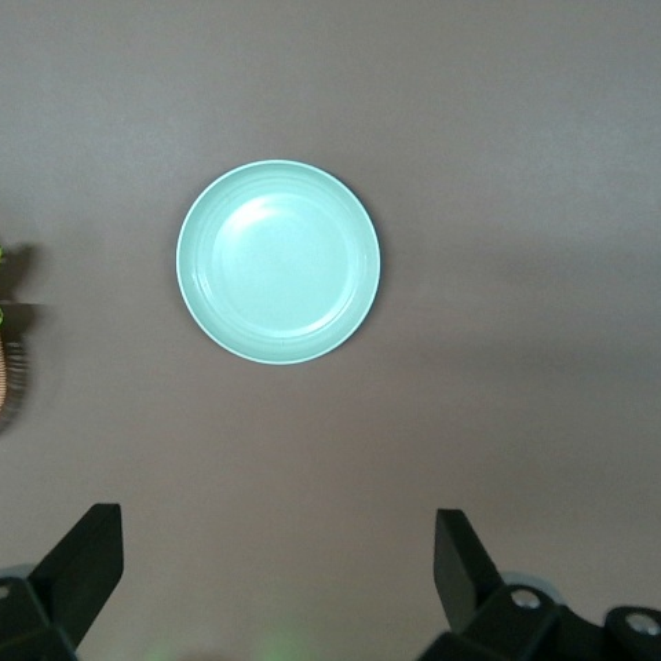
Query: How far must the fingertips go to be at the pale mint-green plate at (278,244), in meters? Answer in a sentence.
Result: Measured at the fingertips, my distance to the pale mint-green plate at (278,244) is 0.402 m.
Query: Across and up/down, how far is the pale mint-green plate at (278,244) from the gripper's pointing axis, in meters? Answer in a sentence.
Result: Aligning the claw with the pale mint-green plate at (278,244) in gripper coordinates takes 0.024 m left and 0.121 m up.
